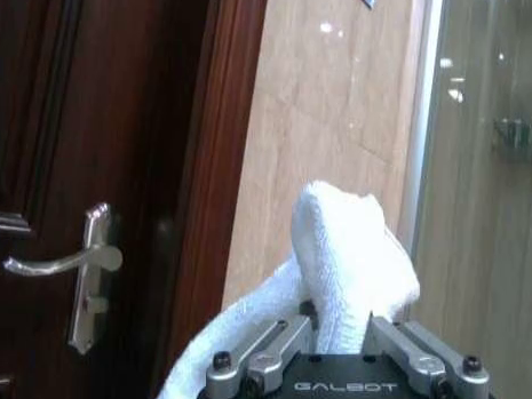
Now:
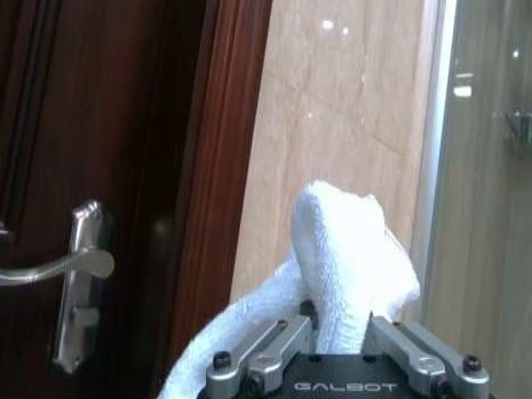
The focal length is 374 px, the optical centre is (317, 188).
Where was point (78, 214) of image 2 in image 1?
[90, 214]
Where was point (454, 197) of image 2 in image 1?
[437, 200]
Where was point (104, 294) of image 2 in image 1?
[113, 285]
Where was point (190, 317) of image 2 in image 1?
[188, 305]
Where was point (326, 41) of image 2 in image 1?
[314, 59]
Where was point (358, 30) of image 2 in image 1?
[345, 47]
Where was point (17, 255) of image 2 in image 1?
[38, 250]
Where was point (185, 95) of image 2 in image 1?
[185, 110]
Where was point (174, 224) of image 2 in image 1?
[175, 224]
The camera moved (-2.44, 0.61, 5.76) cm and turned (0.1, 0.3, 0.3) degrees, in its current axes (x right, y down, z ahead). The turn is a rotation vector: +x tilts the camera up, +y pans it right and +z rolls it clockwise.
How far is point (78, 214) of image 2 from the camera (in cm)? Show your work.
Same point in image 1: (90, 214)
Lens distortion: small, but non-square pixels can throw off triangulation
Estimated depth ~ 42.6 cm
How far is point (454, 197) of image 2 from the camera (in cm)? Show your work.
Same point in image 1: (437, 200)
Lens distortion: small
Corrected for the turn = (437, 200) rotated by (-0.1, -0.3, -0.3) degrees = (435, 200)
Shift in x = 435 - 454 = -19 px
Pixels from centre = 435 - 317 = 118 px
Depth = (focal length * move right - pixels from centre * move ahead) / shift = (374 * (-2.44) - 118 * 5.76) / (-19) = (-912.56 - 679.68) / (-19) = -1592.24 / (-19) = 83.8 cm
